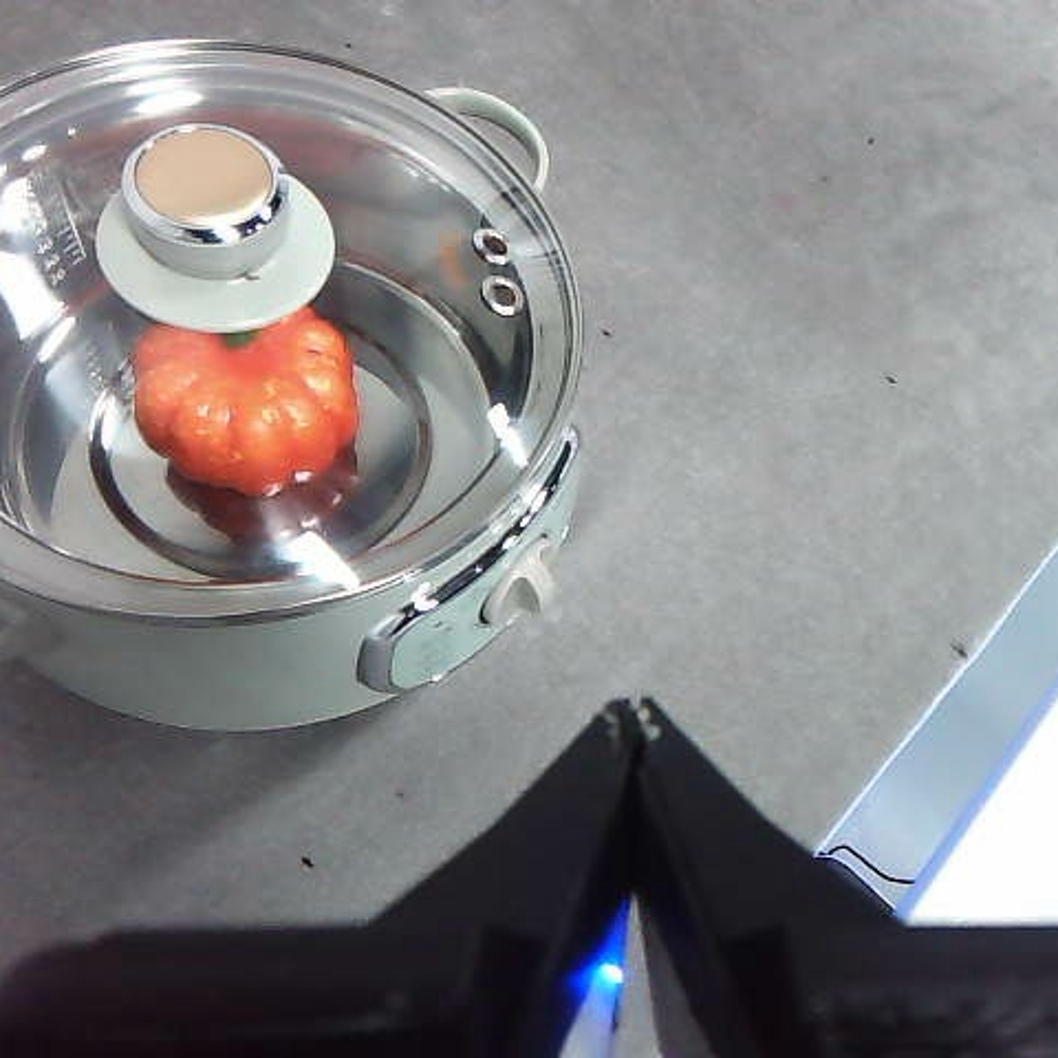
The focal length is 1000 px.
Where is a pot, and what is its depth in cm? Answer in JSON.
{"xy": [177, 600], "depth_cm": 30.6}
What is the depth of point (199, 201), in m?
0.296
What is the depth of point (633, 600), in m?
0.483
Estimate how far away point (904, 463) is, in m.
0.548
